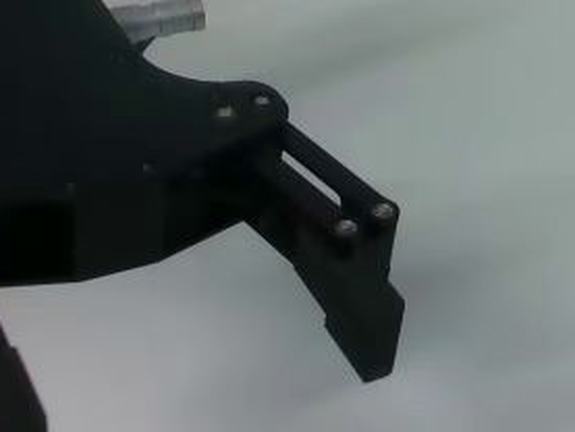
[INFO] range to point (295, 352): 42 centimetres
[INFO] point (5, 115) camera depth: 27 centimetres
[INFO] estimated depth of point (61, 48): 29 centimetres
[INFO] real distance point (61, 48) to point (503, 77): 26 centimetres
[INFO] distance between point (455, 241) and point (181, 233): 18 centimetres
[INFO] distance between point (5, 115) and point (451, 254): 20 centimetres
